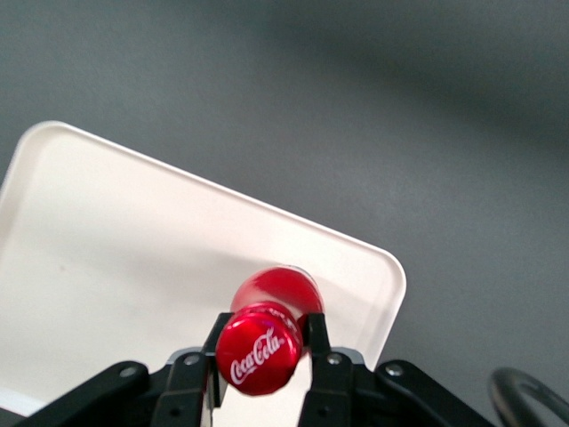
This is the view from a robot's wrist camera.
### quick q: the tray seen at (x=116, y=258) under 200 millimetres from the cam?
No

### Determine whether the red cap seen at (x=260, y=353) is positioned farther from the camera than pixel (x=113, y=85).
No

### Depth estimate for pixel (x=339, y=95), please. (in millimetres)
Approx. 328 millimetres

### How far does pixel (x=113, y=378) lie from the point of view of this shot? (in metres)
Approx. 0.099 metres

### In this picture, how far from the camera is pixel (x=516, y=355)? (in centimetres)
Approx. 34.1 centimetres

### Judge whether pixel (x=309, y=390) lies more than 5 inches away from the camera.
No

